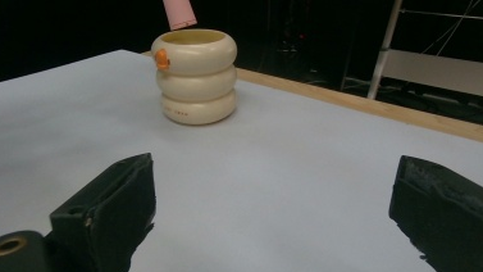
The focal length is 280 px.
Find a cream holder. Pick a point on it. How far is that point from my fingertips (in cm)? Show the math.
Where the fingertips would meet: at (266, 170), depth ≈ 11.2 cm
Cream holder: at (194, 53), depth ≈ 30.2 cm
Ahead = object depth - fingertip depth = 30.2 - 11.2 = 19.0 cm
Right of the fingertips ≈ -6.3 cm
Down from the fingertips ≈ -11.6 cm
Straight-line distance = sqrt(ahead^2 + right^2 + down^2) = sqrt(19.0^2 + (-6.3)^2 + (-11.6)^2) = 23.1 cm
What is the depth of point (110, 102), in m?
0.413
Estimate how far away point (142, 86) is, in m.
0.458
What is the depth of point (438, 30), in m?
1.450
